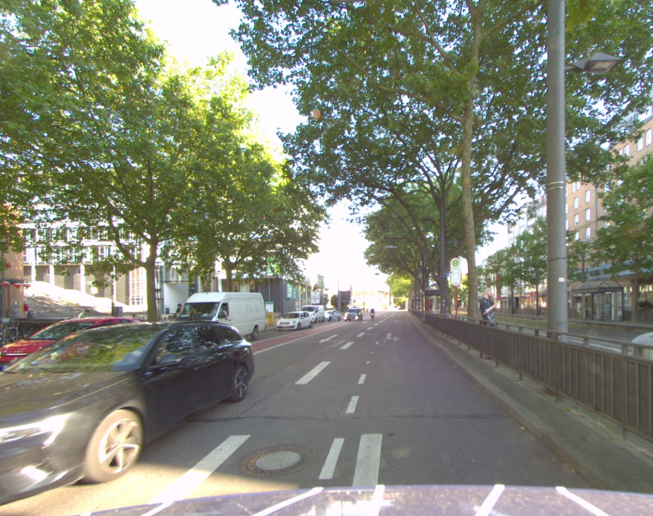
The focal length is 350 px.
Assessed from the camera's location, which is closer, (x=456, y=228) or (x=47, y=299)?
(x=456, y=228)

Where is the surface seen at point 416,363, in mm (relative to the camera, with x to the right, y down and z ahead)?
(2619, 3027, 9644)

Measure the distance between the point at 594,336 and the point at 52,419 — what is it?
20720 mm

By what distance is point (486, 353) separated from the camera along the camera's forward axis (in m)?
7.81

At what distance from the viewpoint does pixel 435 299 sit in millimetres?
25873

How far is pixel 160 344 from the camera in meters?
4.66

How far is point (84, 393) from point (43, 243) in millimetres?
26697

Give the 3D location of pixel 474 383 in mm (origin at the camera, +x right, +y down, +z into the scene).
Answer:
(2892, 2418, 6255)

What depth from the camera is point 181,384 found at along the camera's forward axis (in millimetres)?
4427

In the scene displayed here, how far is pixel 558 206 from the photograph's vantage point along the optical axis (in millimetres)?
4816

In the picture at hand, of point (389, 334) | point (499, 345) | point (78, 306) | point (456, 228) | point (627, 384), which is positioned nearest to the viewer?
point (627, 384)

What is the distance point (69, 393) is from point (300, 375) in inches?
222

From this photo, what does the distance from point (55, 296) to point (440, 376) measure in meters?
66.1

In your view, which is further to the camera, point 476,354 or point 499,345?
point 476,354

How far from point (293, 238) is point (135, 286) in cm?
5310

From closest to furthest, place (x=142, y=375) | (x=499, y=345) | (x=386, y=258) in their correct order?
1. (x=142, y=375)
2. (x=499, y=345)
3. (x=386, y=258)

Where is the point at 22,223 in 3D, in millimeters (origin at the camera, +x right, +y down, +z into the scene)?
(-16024, -1584, 22254)

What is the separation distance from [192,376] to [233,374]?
99 cm

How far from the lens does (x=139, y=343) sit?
4.60 metres

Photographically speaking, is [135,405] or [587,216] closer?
[135,405]

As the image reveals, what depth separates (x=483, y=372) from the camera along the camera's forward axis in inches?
281

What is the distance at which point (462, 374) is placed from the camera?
721cm

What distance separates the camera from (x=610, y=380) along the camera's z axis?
121 inches
